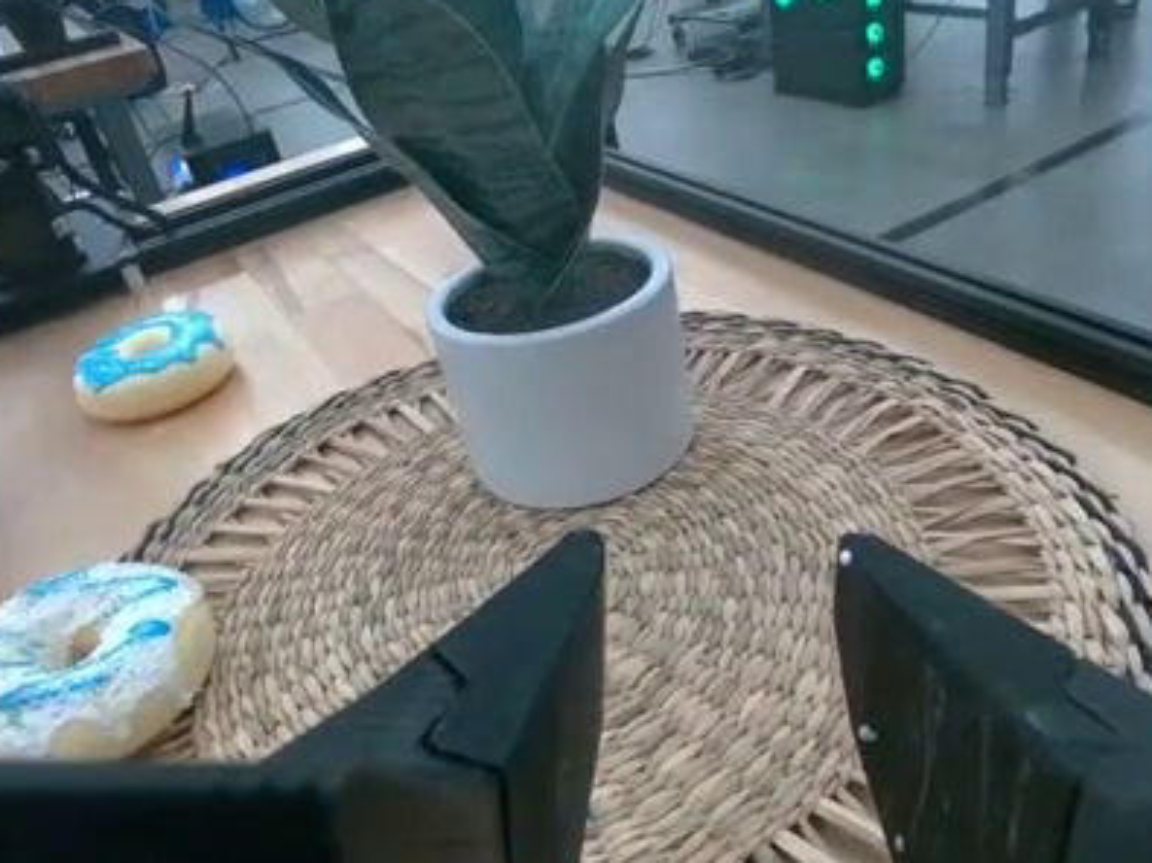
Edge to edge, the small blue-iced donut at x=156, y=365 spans 7.9 cm.
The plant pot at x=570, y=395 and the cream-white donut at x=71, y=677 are 18.4 cm apart.
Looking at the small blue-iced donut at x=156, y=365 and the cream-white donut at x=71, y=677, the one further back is the small blue-iced donut.
